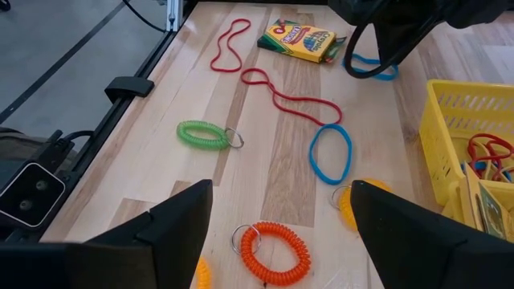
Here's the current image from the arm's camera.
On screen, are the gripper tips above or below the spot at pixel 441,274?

above

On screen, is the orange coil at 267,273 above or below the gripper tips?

below

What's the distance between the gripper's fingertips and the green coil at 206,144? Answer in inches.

around 7.0 inches

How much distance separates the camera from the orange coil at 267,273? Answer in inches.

around 7.7 inches

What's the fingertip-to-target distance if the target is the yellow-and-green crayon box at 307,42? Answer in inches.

around 12.1 inches

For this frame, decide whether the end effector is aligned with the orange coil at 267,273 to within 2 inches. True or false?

false

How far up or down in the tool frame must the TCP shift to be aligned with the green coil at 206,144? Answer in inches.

1.5 inches down

